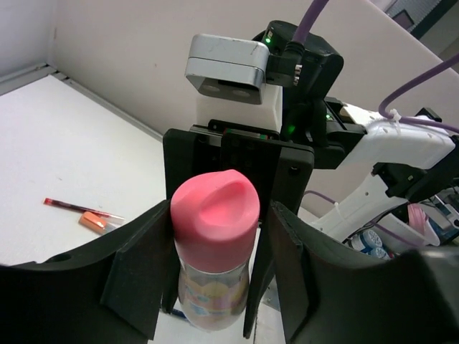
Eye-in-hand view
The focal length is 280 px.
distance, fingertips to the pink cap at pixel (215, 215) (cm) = 2.7
